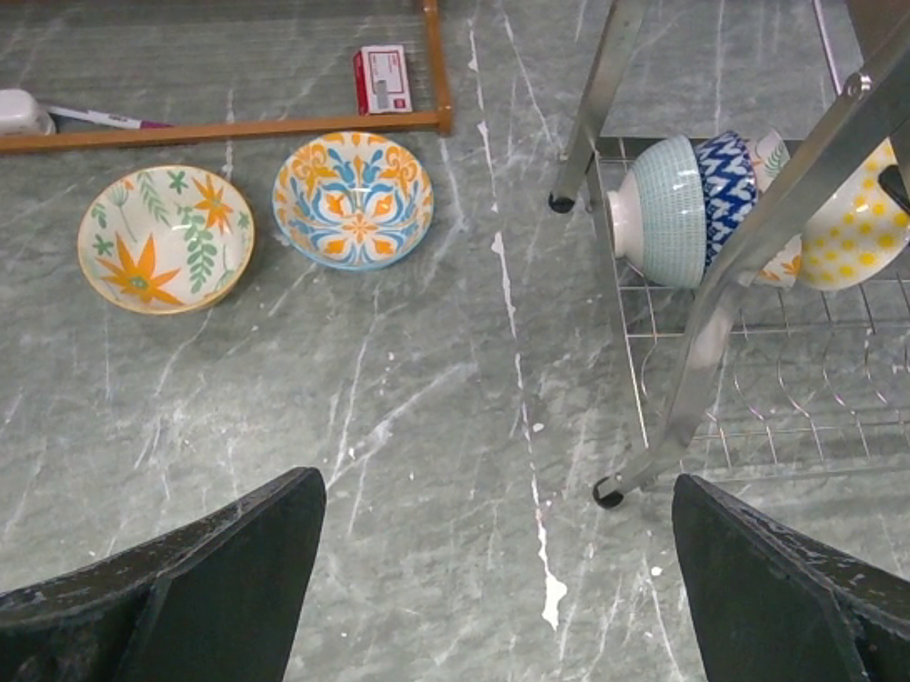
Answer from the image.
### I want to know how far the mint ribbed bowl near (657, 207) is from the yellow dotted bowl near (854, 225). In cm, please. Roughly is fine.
About 13 cm

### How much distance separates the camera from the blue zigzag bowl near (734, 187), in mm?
About 444 mm

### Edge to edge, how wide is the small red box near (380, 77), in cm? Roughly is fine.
About 5 cm

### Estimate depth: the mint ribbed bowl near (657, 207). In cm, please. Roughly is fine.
About 45 cm

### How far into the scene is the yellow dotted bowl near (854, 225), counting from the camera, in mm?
About 436 mm

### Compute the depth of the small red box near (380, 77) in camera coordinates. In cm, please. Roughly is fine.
About 57 cm

